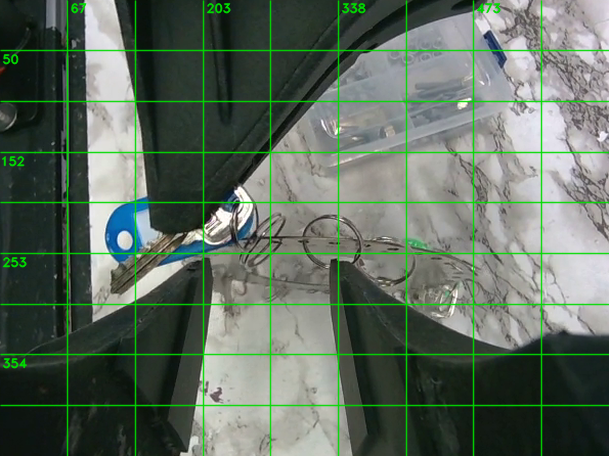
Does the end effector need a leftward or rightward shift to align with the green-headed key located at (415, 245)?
right
